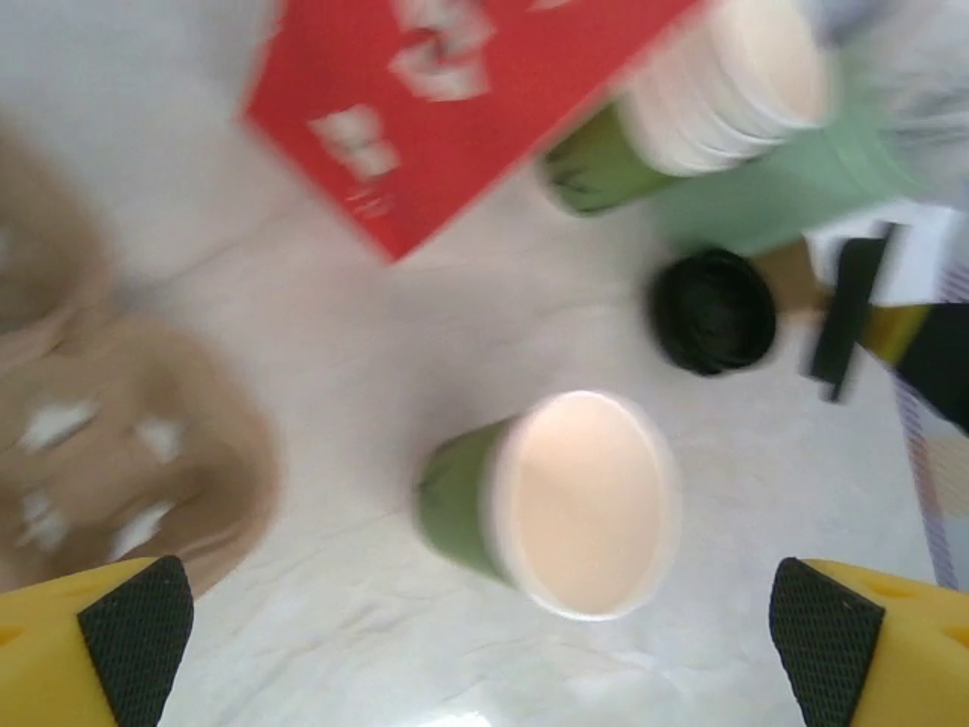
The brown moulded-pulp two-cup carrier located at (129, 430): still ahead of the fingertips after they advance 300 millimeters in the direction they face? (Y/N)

N.

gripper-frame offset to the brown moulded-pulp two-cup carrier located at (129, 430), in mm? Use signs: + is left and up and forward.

+145, -61, +142

